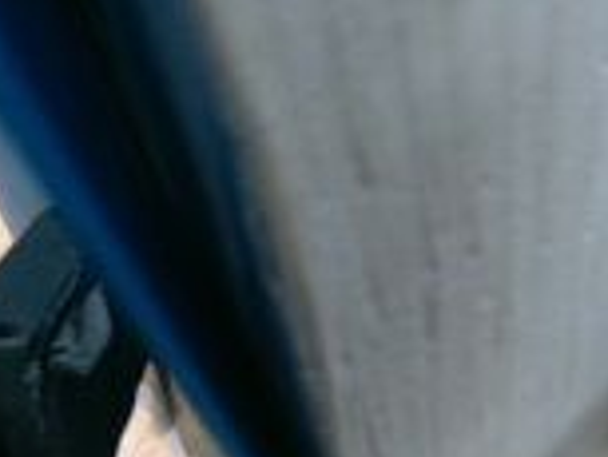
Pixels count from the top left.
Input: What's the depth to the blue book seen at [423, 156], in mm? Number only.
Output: 57
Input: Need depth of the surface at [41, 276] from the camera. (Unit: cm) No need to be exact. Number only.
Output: 9
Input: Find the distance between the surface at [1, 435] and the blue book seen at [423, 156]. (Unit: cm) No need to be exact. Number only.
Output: 5
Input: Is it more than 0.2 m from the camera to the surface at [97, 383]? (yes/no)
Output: No
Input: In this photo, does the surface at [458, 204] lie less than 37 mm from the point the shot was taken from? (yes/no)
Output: No
